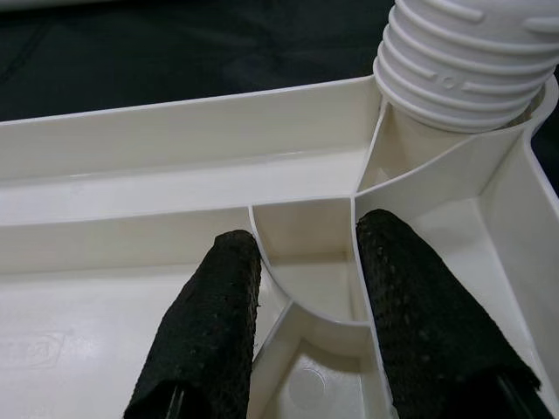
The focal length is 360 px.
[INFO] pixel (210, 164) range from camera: 168 millimetres
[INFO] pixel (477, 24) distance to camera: 82 millimetres
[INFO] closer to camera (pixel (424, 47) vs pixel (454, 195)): Pixel (424, 47)
